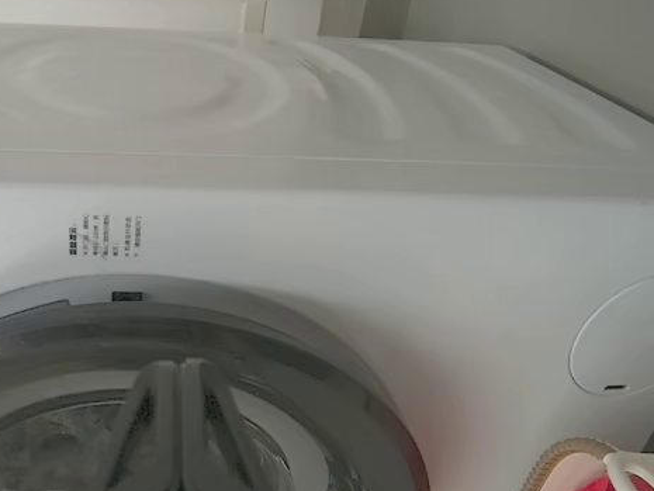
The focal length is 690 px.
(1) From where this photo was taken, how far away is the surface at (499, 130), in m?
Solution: 0.539m
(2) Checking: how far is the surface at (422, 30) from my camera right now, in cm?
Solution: 100.9cm
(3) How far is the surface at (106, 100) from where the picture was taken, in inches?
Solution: 19.4in
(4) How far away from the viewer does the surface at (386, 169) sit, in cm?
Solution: 45.4cm
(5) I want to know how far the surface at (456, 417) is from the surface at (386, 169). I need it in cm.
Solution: 19.6cm
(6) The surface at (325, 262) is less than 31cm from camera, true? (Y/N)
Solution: N
